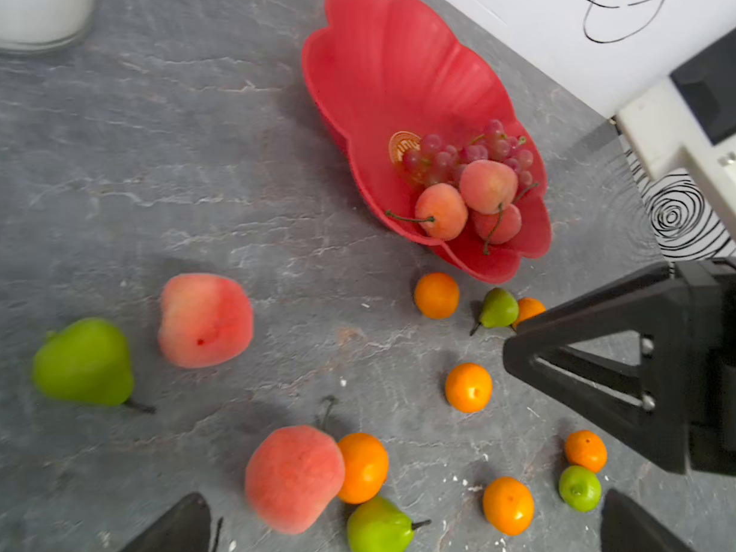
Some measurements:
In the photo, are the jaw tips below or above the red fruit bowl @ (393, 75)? Below.
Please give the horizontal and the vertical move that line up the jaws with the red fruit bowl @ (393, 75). Left: 0.8 centimeters; up: 7.9 centimeters.
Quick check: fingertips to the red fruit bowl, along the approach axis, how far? 35.0 centimeters.
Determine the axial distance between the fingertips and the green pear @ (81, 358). 6.4 centimeters.
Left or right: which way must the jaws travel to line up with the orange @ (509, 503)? Right.
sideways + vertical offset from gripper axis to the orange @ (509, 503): Right: 6.7 centimeters; down: 14.7 centimeters.
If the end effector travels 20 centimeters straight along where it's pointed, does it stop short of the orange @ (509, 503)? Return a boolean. False
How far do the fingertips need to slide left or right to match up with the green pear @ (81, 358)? Left: 12.2 centimeters.
